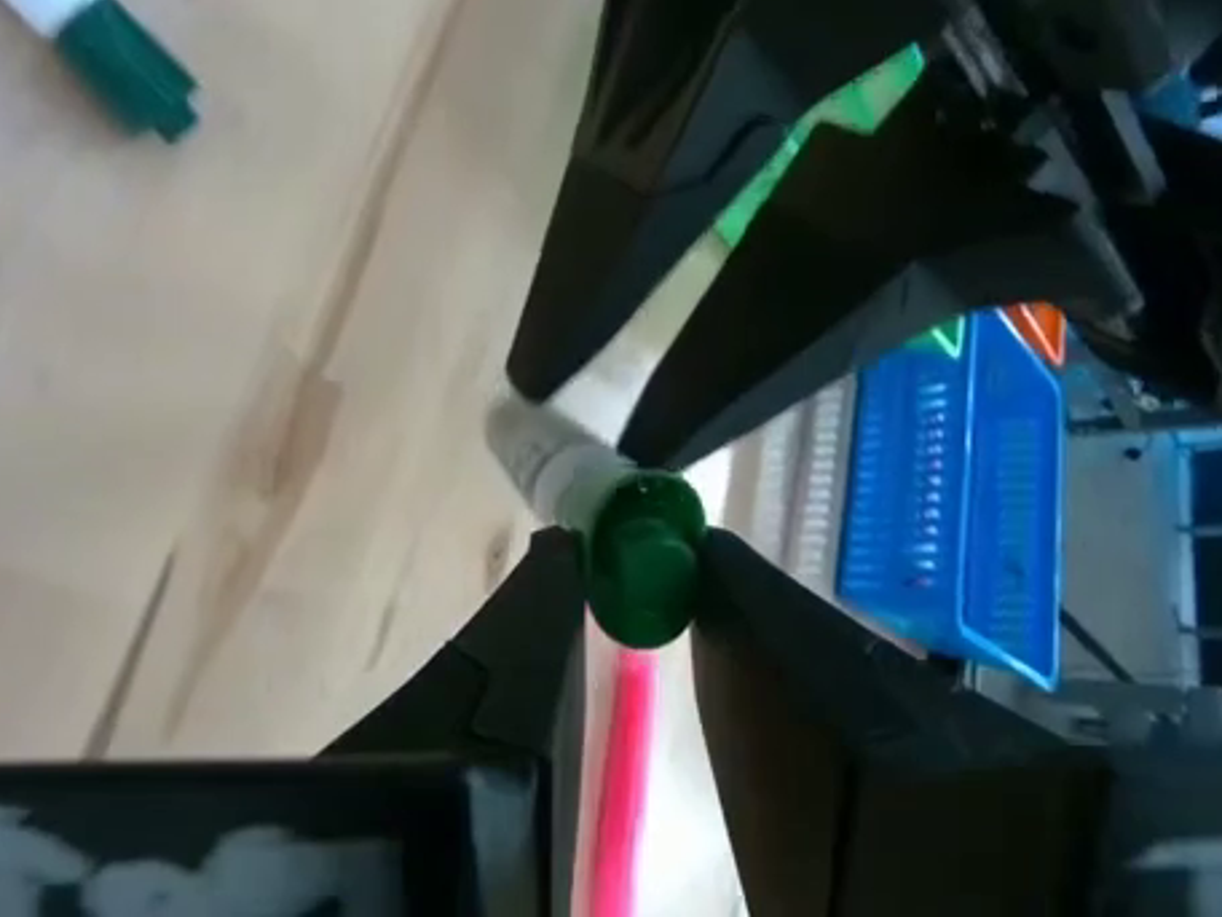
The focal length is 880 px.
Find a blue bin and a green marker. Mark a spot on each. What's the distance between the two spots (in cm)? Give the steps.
Blue bin: pixel (952, 518), depth: about 33.8 cm
Green marker: pixel (71, 9), depth: about 16.4 cm
Difference across the image: about 27.0 cm
Depth difference = 33.8 - 16.4 = 17.4 cm
Distance = sqrt(difference across the image^2 + depth difference^2) = sqrt(27.0^2 + 17.4^2) = 32.1 cm
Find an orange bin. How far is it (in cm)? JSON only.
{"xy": [1041, 331], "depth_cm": 43.2}
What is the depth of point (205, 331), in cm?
19.1
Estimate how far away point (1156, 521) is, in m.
4.107
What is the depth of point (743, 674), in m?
0.083
